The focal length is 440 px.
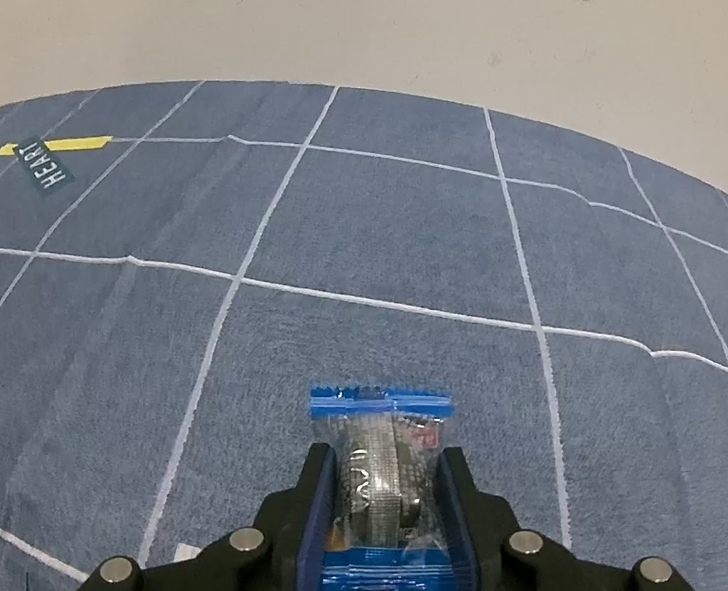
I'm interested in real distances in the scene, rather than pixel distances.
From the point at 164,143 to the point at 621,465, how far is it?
0.318m

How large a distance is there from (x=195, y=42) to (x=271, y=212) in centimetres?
25.5

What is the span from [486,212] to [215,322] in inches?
6.05

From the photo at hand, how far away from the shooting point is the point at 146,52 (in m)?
0.341

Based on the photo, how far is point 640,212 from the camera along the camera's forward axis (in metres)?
0.264

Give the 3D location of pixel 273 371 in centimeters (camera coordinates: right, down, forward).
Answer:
(-3.2, 2.6, 14.8)

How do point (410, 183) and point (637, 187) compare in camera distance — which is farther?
point (637, 187)

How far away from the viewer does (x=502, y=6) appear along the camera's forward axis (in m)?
0.284

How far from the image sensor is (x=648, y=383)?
0.156 m

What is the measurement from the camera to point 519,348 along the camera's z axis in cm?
16.5

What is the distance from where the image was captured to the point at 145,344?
0.151m

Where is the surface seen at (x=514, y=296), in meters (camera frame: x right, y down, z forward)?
(0.066, 0.000, 0.186)

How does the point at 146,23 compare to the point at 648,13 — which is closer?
the point at 648,13

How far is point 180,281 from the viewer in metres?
0.176

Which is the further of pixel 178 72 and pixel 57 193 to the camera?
pixel 178 72

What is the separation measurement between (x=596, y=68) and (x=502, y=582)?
1.262 ft

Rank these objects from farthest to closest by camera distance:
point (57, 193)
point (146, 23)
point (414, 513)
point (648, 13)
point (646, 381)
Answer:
point (146, 23)
point (648, 13)
point (57, 193)
point (646, 381)
point (414, 513)

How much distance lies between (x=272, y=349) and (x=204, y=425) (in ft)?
0.125

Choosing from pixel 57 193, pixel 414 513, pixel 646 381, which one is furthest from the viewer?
pixel 57 193

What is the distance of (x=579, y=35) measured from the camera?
28.4 cm

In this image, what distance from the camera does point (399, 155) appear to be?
0.884 ft

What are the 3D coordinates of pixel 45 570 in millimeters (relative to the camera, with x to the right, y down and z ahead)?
(-100, 80, 87)

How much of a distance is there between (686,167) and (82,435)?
497mm
